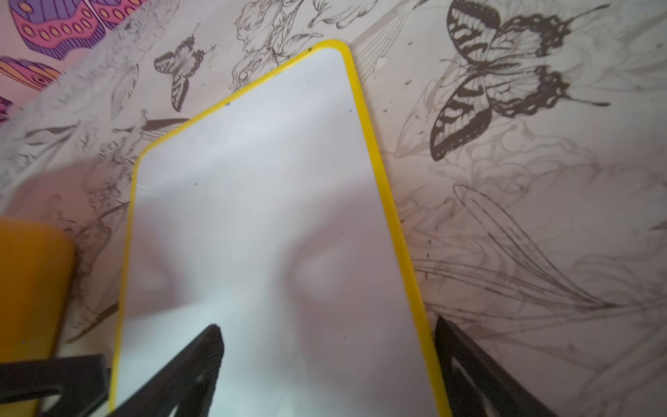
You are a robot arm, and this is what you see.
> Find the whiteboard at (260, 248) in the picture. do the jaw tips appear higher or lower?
lower
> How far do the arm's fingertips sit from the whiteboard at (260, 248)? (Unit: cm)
6.9
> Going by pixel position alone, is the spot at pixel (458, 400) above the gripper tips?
no
